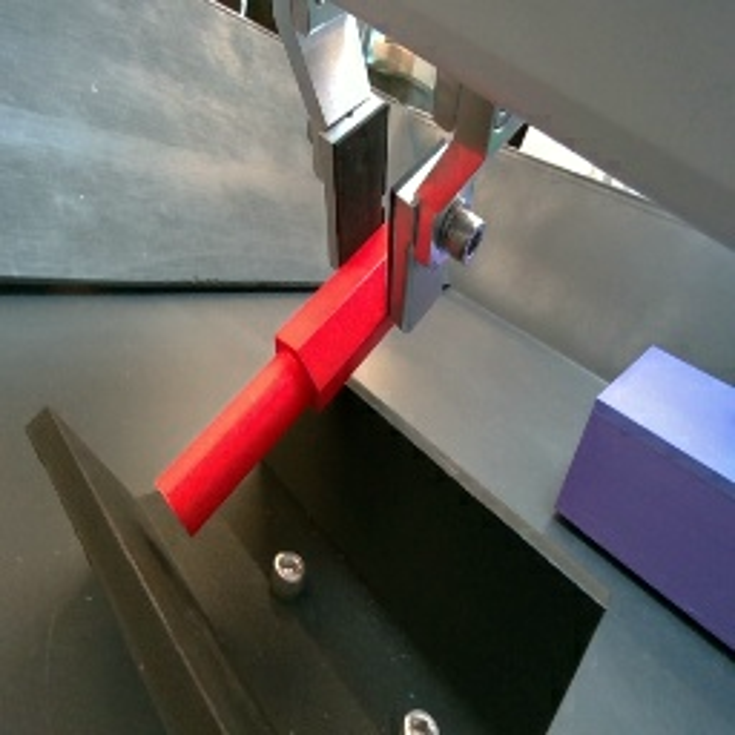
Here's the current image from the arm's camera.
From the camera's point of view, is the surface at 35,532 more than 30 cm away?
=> nope
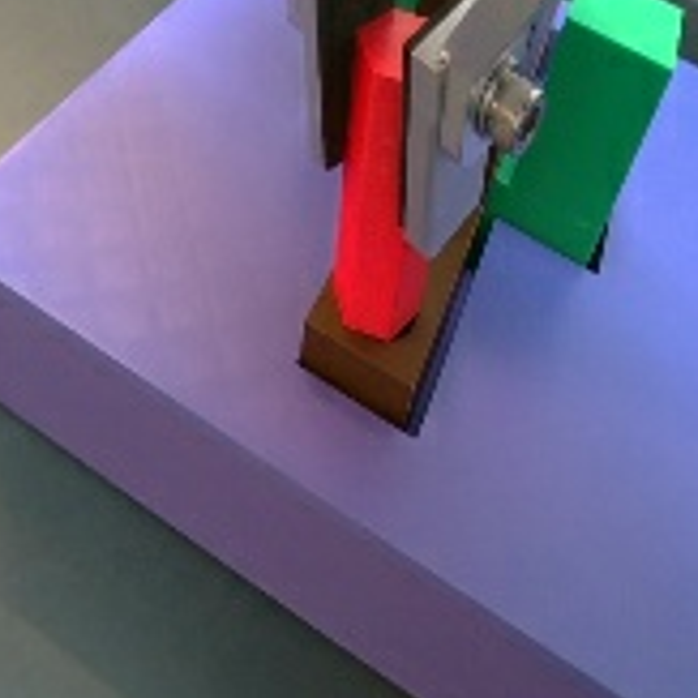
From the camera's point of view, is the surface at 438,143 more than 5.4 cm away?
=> yep
